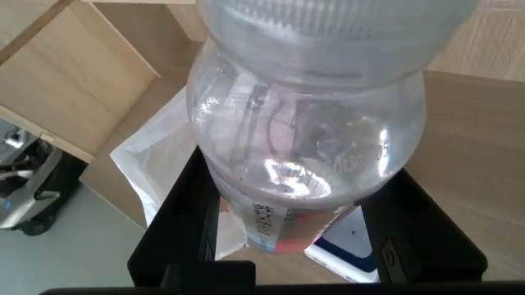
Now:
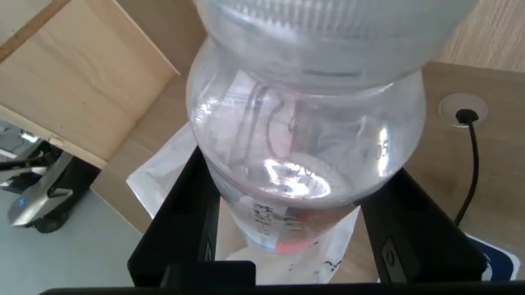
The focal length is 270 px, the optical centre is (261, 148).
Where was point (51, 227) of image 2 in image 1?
[38, 229]
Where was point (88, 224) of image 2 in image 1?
[75, 225]
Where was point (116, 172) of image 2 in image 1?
[103, 163]
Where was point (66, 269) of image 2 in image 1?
[53, 269]
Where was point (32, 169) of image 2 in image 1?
[18, 172]
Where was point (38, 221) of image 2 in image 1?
[24, 224]
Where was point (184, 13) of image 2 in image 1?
[163, 22]
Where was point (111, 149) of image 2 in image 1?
[98, 145]
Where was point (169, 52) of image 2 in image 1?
[150, 56]
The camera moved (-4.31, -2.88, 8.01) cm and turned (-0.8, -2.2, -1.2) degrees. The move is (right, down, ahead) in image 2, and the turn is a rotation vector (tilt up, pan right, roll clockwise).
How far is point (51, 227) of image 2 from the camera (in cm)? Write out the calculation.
Same point in image 1: (38, 229)
Lens distortion: small
With the camera's turn undone = (38, 229) rotated by (0.8, 2.2, 1.2) degrees = (54, 218)
Disparity in y = 218 - 227 = -9 px, too small to triangulate
Depth ~ 156.5 cm
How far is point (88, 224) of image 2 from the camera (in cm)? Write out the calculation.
Same point in image 1: (75, 225)
Lens distortion: small
With the camera's turn undone = (75, 225) rotated by (0.8, 2.2, 1.2) degrees = (89, 215)
Disparity in y = 215 - 224 = -9 px, too small to triangulate
Depth ~ 155.5 cm
